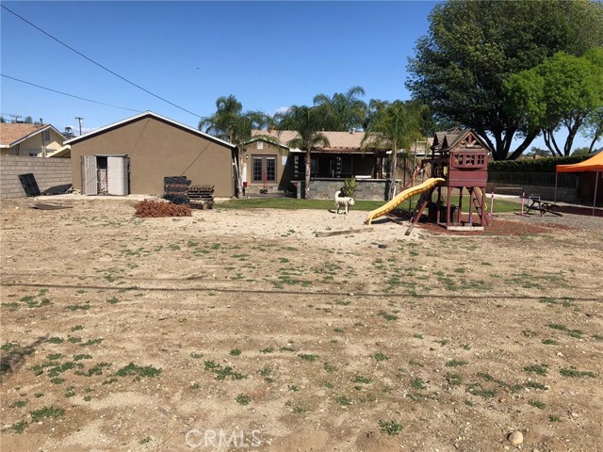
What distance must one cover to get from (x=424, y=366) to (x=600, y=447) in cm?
169

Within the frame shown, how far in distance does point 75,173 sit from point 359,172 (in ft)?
63.1

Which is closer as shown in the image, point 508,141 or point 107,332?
point 107,332

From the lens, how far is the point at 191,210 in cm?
1948

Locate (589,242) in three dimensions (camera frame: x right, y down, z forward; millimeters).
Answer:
(8939, 512, 13609)

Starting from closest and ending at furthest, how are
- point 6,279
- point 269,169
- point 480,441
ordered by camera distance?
1. point 480,441
2. point 6,279
3. point 269,169

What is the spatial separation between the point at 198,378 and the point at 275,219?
12989mm

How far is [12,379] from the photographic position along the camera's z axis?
4262mm

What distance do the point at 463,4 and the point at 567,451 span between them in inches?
2051

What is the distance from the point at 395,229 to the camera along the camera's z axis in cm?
1562

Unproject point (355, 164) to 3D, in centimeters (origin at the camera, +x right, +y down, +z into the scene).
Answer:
(406, -463, 3288)

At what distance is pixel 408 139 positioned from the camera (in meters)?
26.4

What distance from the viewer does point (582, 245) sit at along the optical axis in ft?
42.9

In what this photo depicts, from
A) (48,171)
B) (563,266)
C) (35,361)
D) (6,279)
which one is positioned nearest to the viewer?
(35,361)

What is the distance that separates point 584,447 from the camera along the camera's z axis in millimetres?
3430

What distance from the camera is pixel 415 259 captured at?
10.6 meters

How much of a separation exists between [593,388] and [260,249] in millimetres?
8023

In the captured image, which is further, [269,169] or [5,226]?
[269,169]

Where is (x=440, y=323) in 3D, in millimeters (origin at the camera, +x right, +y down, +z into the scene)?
(1931, 1355, 6090)

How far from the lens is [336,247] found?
1191 cm

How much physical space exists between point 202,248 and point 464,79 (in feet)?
133

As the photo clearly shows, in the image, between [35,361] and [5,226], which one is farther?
[5,226]

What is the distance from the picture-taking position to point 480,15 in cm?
4506
